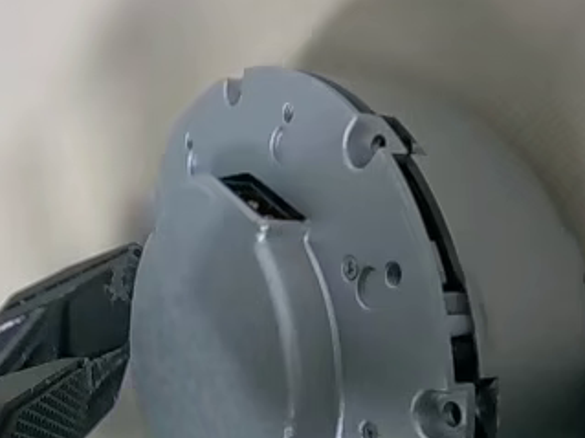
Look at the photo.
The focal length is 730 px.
Answer this for the image: the drum-shaped motor housing at (518, 301) closer to the camera than the point at (165, 435)? If it isn't there, say "none".
Answer: Yes.
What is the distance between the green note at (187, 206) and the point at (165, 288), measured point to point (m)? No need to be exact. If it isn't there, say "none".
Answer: none
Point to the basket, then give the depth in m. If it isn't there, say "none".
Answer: none
